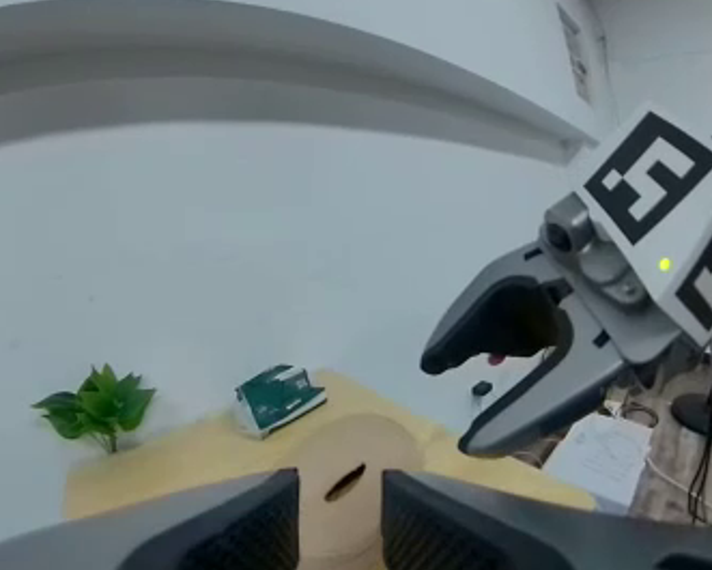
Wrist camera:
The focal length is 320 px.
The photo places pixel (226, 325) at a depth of 0.65 meters.
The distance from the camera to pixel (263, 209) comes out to 0.69 meters.
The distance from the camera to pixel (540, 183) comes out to 1.53 meters.
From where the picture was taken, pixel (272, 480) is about 0.09 meters away.
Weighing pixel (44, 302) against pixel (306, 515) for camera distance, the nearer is pixel (306, 515).
